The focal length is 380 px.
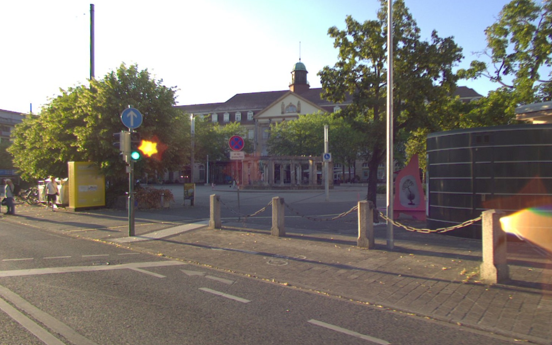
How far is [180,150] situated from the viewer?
2015 cm

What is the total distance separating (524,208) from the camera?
8.61m

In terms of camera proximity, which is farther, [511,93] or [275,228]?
[511,93]

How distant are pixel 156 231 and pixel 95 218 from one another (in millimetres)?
6316

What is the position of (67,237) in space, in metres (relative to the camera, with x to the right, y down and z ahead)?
(-6.60, 1.98, 12.15)

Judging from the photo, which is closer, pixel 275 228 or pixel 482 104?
pixel 275 228

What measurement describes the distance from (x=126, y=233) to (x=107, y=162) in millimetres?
7693

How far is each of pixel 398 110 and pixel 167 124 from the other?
39.7 ft

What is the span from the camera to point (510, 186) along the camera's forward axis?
868 centimetres

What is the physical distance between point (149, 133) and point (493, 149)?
15080mm

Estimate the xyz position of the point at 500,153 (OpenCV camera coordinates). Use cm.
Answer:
(523, -43, 879)

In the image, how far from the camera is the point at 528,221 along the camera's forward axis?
8604mm

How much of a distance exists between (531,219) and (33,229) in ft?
52.1

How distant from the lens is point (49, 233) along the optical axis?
1308 cm

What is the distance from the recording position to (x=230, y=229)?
12.2 meters

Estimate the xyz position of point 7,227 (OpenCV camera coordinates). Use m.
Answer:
(-10.29, 2.04, 14.69)

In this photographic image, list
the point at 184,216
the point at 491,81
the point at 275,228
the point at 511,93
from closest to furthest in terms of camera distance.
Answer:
the point at 275,228 → the point at 184,216 → the point at 511,93 → the point at 491,81

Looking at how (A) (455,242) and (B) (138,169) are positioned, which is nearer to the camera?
(A) (455,242)

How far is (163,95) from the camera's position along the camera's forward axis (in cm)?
2116

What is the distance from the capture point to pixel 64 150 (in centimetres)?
2169

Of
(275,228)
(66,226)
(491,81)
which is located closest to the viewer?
(275,228)

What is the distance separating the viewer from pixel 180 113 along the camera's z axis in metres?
20.4

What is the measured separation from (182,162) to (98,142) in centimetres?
418
